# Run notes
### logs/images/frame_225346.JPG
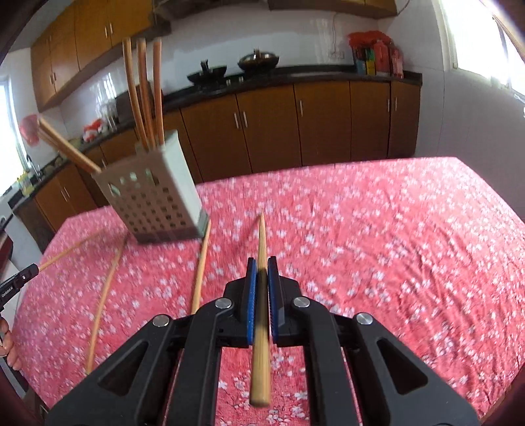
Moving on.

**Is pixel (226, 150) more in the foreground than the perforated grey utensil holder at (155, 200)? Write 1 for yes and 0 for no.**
0

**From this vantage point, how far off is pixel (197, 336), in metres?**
Pixel (197, 336) is at a depth of 0.06 m.

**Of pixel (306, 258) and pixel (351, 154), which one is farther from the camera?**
Checking pixel (351, 154) against pixel (306, 258), the farther from the camera turns out to be pixel (351, 154).

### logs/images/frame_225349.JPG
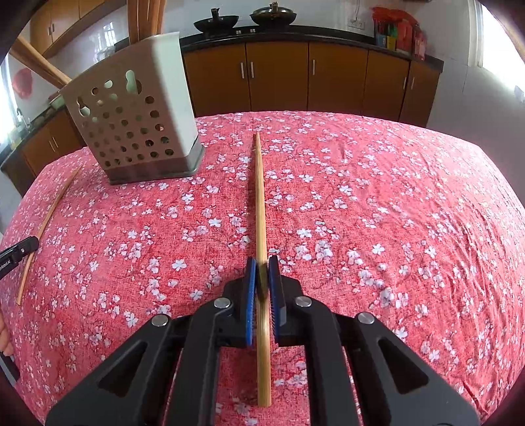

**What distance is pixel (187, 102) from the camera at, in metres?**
Pixel (187, 102) appears at a camera distance of 0.17 m.

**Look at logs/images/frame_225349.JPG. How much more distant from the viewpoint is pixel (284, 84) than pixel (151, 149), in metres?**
Along the optical axis, pixel (284, 84) is offset behind pixel (151, 149) by 0.90 m.

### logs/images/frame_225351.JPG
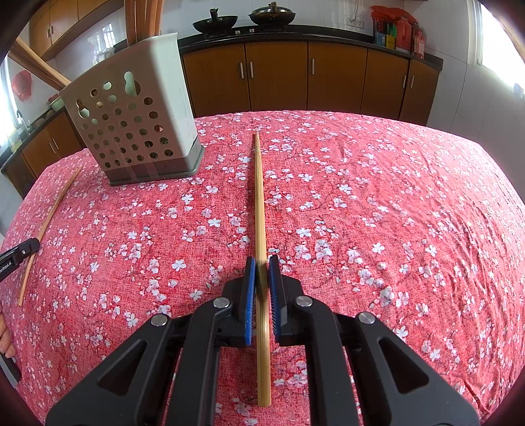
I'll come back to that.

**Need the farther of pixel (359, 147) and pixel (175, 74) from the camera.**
Between pixel (359, 147) and pixel (175, 74), the more distant from the lens is pixel (359, 147).

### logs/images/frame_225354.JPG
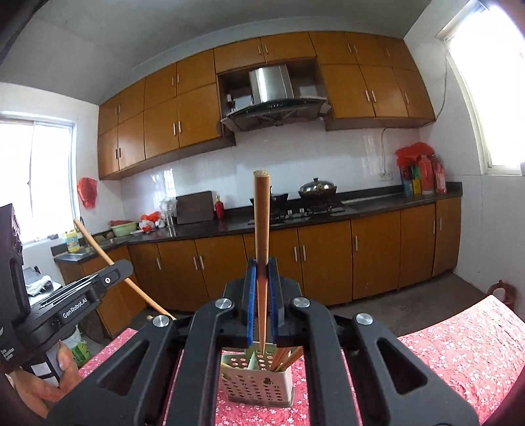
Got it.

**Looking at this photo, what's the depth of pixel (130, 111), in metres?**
The camera is separated from pixel (130, 111) by 1.59 m.

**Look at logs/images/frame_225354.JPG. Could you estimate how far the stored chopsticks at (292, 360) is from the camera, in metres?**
In camera coordinates, the stored chopsticks at (292, 360) have a depth of 0.20 m.

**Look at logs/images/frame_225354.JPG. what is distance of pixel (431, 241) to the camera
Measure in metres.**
Along the camera's viewing axis, pixel (431, 241) is 1.19 m out.

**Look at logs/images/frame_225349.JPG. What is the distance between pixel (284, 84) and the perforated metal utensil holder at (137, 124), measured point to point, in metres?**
The straight-line distance between pixel (284, 84) and the perforated metal utensil holder at (137, 124) is 1.20 m.

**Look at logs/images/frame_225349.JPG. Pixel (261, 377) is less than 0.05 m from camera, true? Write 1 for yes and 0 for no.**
0

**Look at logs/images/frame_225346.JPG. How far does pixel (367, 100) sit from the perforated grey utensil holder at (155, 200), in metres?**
Straight-line distance, the perforated grey utensil holder at (155, 200) to pixel (367, 100): 1.51 m.

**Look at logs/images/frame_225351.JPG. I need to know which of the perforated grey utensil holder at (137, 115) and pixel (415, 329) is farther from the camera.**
Between the perforated grey utensil holder at (137, 115) and pixel (415, 329), the object deeper in the scene is the perforated grey utensil holder at (137, 115).

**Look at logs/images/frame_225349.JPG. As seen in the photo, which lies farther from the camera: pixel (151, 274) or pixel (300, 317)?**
Between pixel (151, 274) and pixel (300, 317), the object deeper in the scene is pixel (151, 274).

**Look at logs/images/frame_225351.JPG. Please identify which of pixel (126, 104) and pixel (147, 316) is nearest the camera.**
Checking pixel (126, 104) against pixel (147, 316), the one with less depth is pixel (147, 316).

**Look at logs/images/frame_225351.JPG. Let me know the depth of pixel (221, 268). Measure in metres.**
As far as I can tell, pixel (221, 268) is 0.13 m from the camera.

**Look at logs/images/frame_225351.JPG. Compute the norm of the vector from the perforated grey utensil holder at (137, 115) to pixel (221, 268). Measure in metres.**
The perforated grey utensil holder at (137, 115) and pixel (221, 268) are 0.15 m apart.

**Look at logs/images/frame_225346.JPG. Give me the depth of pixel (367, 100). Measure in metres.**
The distance between the camera and pixel (367, 100) comes out to 1.15 m.

